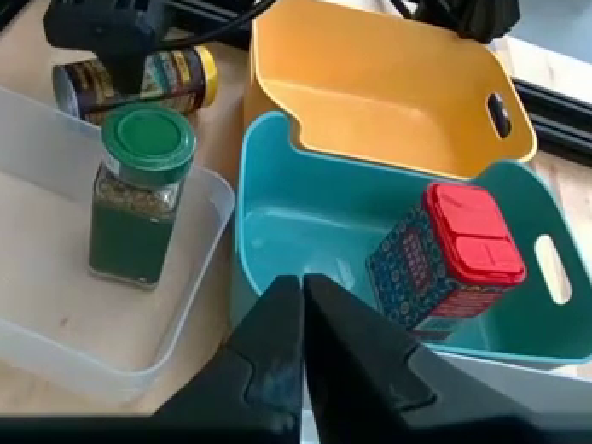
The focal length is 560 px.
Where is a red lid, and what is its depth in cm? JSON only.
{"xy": [483, 255], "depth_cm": 29.7}
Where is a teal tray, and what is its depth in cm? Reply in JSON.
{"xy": [323, 204], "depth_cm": 39.4}
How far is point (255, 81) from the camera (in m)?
0.357
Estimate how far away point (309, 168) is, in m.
0.372
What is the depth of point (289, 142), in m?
0.355
